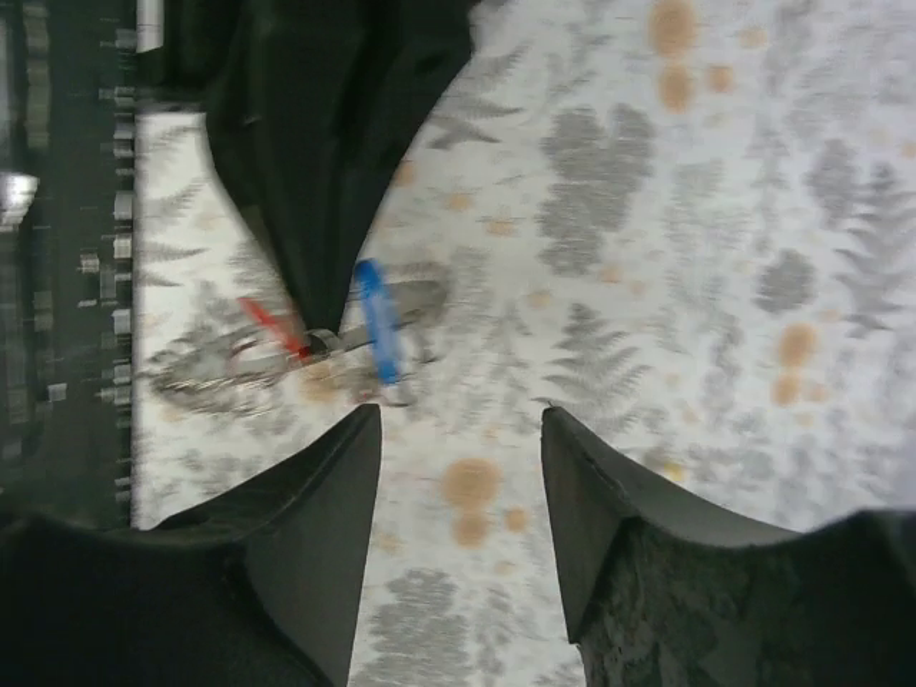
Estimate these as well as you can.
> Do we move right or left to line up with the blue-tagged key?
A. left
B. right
A
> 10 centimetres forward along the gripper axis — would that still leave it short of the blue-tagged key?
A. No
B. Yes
A
